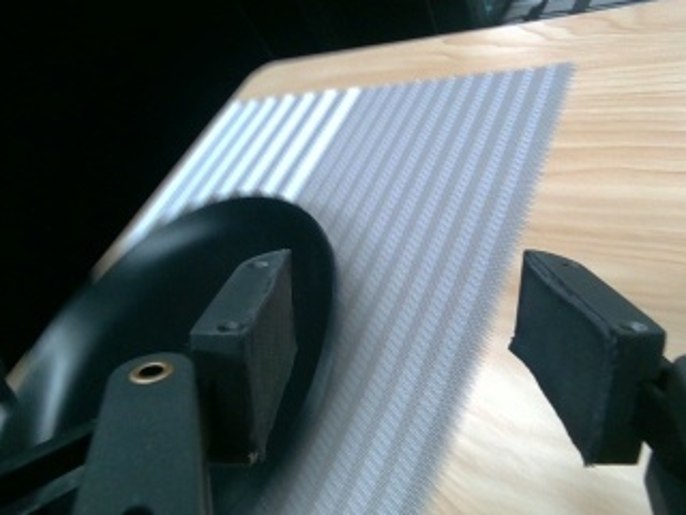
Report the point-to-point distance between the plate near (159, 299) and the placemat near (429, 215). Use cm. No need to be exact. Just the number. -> 17
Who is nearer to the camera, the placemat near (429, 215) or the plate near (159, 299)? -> placemat
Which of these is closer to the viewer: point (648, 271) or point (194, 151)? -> point (648, 271)
